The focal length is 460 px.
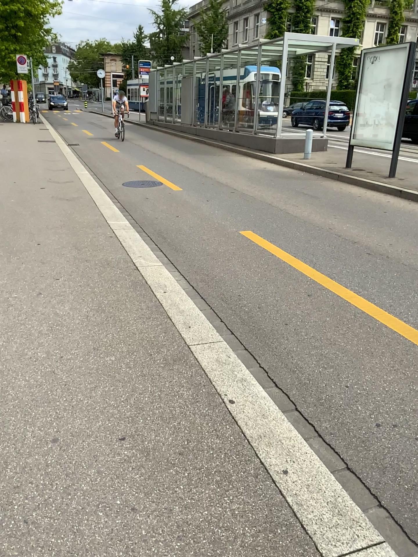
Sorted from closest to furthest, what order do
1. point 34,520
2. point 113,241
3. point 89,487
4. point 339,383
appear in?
1. point 34,520
2. point 89,487
3. point 339,383
4. point 113,241

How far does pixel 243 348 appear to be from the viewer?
9.96 feet

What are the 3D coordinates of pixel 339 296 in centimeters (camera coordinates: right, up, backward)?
(107, -16, -382)

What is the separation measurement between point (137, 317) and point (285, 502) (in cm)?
171

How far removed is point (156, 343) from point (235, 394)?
2.17 ft

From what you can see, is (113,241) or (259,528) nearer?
(259,528)

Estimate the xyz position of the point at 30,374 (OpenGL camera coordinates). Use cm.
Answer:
(-94, -51, -243)

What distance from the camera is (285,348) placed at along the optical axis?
9.94 ft

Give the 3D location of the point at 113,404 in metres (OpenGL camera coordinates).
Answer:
(-0.46, -0.62, -2.22)

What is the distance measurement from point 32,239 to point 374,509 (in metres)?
3.92

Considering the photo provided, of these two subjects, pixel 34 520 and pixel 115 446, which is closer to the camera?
pixel 34 520

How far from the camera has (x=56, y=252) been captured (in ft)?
14.2

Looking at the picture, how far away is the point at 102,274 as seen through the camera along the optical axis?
3877 millimetres

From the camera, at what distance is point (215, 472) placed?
6.10ft

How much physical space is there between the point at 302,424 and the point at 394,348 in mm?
1040

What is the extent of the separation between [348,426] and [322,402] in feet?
0.70

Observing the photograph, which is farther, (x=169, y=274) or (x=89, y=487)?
(x=169, y=274)

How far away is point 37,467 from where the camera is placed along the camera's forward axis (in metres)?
1.83

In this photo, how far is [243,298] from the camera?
12.4 ft

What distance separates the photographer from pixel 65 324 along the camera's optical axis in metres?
2.98

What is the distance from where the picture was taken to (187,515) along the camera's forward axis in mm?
1652

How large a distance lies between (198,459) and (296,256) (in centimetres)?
315

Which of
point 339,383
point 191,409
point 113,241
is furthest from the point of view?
point 113,241
